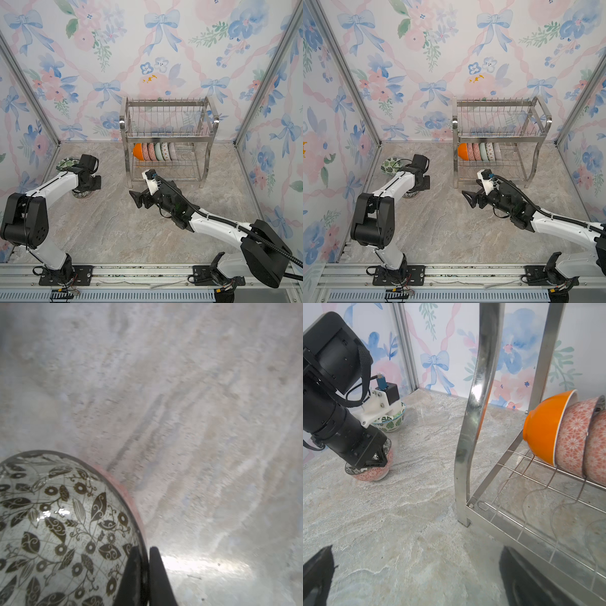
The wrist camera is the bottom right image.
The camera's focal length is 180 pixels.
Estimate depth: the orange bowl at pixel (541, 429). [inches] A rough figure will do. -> It's roughly 12 in from the lens.
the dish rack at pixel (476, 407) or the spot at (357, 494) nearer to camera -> The dish rack at pixel (476, 407), I think.
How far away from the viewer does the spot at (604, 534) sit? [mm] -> 305 mm from the camera.
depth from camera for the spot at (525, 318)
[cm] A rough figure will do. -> That's 45 cm.
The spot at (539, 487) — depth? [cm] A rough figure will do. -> That's 36 cm.
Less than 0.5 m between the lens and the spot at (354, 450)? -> Yes
